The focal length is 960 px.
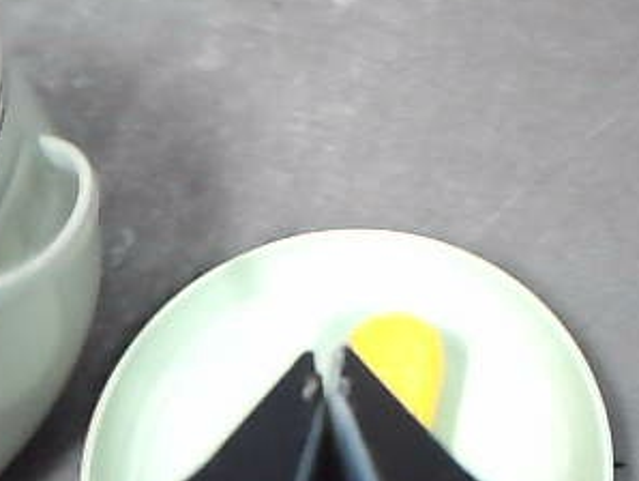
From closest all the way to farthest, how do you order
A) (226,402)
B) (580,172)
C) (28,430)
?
(28,430) < (226,402) < (580,172)

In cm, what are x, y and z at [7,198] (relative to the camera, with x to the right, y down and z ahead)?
(-11.0, -1.5, 34.3)

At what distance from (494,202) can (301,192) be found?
0.10m

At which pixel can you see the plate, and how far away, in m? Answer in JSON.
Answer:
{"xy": [204, 366], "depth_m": 0.420}

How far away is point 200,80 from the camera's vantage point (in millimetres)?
542

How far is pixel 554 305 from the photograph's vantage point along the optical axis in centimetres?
42.7

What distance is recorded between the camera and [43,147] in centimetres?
35.3

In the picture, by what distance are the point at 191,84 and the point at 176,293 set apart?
140 mm

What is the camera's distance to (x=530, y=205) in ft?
1.51

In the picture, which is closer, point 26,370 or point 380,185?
point 26,370

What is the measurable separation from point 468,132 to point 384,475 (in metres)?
0.41

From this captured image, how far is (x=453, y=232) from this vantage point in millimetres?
458

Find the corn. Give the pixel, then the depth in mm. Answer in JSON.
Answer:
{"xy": [404, 359], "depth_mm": 376}

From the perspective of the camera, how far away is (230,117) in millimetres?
521

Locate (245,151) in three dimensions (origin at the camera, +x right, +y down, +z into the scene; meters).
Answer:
(-0.039, -0.047, 0.505)

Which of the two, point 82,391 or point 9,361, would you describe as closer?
point 9,361

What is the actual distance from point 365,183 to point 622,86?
14.5cm

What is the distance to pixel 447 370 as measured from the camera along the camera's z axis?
16.15 inches

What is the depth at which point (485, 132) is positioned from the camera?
0.49m
